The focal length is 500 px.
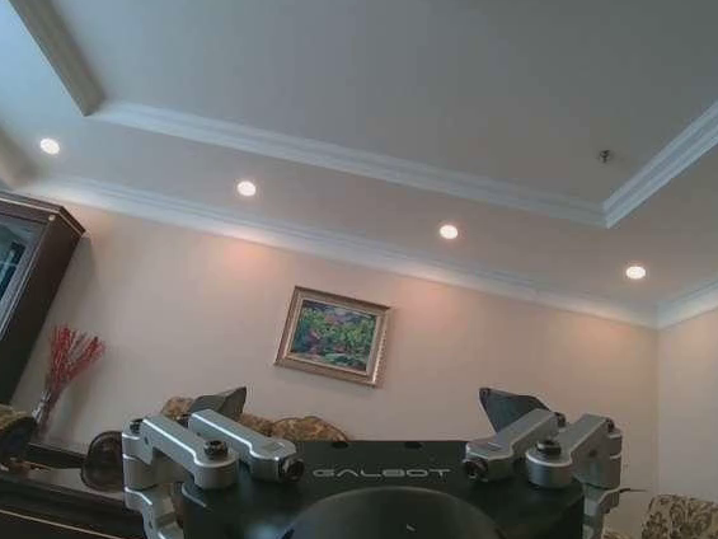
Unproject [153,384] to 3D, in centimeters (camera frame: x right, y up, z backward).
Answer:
(-151.8, -84.8, -357.4)

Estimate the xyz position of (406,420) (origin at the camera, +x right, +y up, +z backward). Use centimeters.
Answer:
(34.4, -111.3, -365.6)

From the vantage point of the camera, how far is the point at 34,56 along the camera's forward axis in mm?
2761

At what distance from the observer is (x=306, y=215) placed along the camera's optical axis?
12.877ft

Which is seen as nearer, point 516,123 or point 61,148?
point 516,123

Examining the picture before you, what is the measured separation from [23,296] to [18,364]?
1.655 feet

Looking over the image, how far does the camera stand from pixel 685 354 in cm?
375.6

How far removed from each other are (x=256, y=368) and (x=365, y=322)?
2.973 feet

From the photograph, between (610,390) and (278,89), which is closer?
(278,89)

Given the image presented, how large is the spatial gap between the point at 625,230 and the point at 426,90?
5.423 feet

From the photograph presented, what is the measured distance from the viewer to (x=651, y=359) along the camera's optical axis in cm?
401.8

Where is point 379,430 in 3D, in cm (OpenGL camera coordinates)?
(14.6, -117.8, -361.4)

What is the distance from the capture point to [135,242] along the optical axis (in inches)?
156.17

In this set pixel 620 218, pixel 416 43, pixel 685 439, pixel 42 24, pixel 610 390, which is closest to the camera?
pixel 416 43

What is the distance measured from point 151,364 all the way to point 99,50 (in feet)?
6.997

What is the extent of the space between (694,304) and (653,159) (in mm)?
1605

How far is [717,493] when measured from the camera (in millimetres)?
3143

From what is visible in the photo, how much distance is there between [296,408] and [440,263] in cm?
163.8

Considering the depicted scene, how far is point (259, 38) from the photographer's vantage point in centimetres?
250.8

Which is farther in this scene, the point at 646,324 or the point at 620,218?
the point at 646,324

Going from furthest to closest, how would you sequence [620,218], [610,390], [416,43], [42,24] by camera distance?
[610,390]
[620,218]
[42,24]
[416,43]

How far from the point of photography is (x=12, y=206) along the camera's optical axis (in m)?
3.508

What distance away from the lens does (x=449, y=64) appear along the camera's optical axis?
7.997 feet
